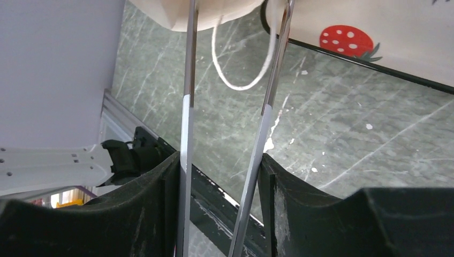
distance camera to the strawberry-print tray at pixel [391, 35] ... 11 in
distance, fingertips to the bag at pixel [167, 12] ... 8 in
the strawberry-print tray at pixel [391, 35] left-right relation to gripper ... right
